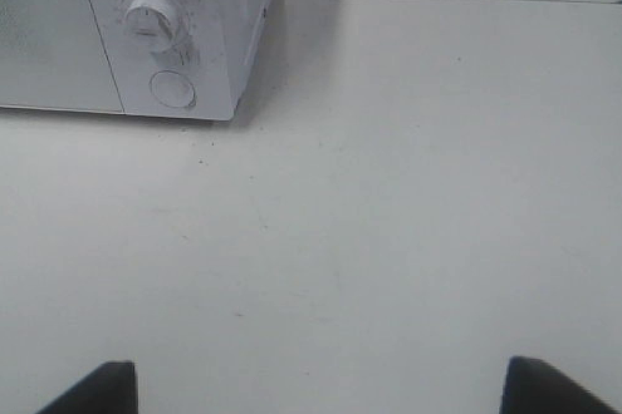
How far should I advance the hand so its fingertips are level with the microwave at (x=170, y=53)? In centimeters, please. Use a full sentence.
Only counting the approach direction, the microwave at (x=170, y=53) is forward of the fingertip plane by 40.0 centimeters.
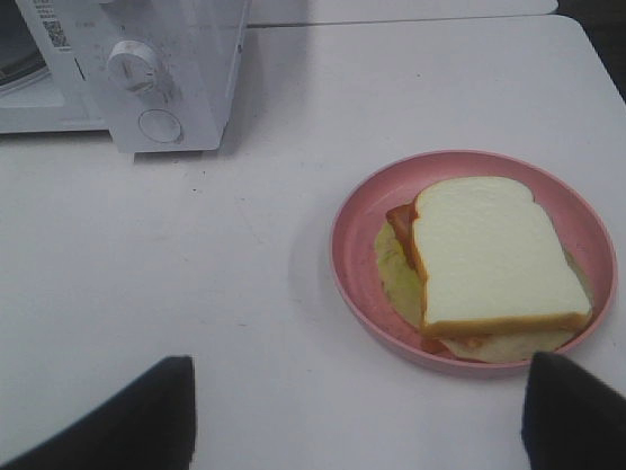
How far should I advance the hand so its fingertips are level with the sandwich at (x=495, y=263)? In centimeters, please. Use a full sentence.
Only counting the approach direction, the sandwich at (x=495, y=263) is forward of the fingertip plane by 25.4 centimeters.
